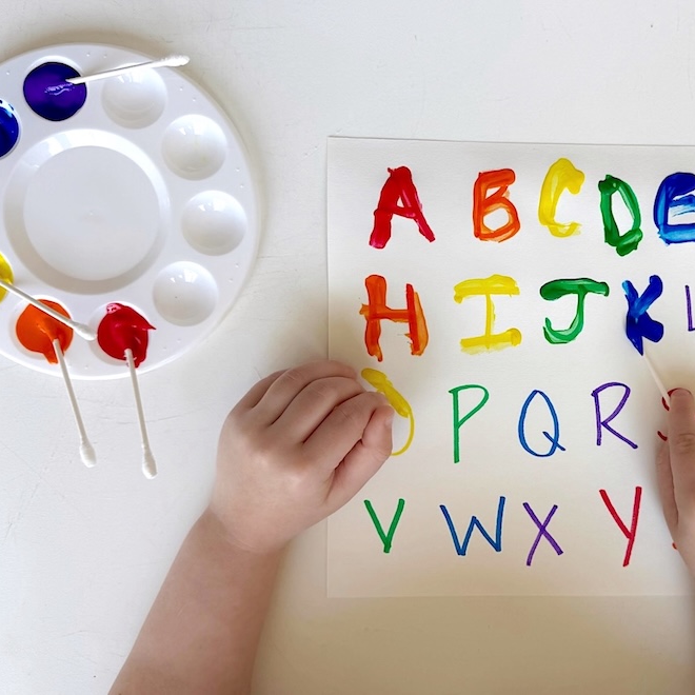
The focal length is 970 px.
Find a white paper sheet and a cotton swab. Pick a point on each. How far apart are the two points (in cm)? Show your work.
White paper sheet: pixel (601, 353), depth ≈ 46.7 cm
Cotton swab: pixel (119, 72), depth ≈ 44.3 cm
Offset in the image plane ≈ 25.9 cm
Depth offset = 46.7 - 44.3 = 2.4 cm
Total distance = √(offset in the image plane² + depth offset²) = √(25.9² + 2.4²) = 26.0 cm
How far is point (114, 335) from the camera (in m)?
0.451
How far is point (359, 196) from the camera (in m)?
0.459
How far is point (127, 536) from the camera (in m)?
0.465
